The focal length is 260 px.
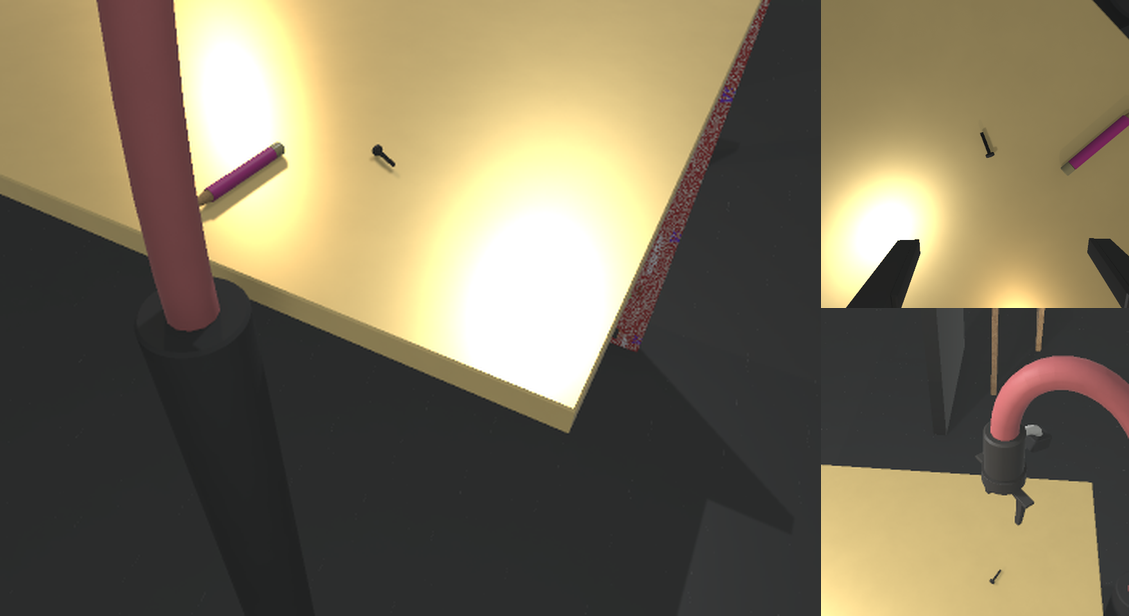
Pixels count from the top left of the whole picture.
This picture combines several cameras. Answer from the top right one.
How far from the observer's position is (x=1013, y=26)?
310 millimetres

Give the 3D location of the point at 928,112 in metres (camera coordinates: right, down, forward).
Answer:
(-0.060, -0.054, 0.338)

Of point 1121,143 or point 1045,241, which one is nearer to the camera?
point 1121,143

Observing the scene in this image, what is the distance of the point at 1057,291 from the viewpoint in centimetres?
39.9

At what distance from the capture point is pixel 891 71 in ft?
1.075

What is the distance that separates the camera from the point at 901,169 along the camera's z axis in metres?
0.359

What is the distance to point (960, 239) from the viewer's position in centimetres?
38.2

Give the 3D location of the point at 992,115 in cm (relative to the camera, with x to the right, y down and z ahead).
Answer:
(2.2, -5.1, 33.6)

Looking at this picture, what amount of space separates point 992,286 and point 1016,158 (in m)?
0.208

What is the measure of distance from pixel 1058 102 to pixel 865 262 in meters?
0.362

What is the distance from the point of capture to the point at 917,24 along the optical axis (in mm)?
313

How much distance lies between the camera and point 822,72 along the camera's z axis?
33.1 centimetres

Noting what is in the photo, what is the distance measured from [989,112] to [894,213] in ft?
0.647

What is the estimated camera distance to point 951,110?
0.337m

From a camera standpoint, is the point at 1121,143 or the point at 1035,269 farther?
the point at 1035,269

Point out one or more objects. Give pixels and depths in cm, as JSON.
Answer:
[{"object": "marker", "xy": [1101, 140], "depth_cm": 32.5}, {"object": "bolt", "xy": [986, 146], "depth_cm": 33.8}]

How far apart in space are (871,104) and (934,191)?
0.141 meters
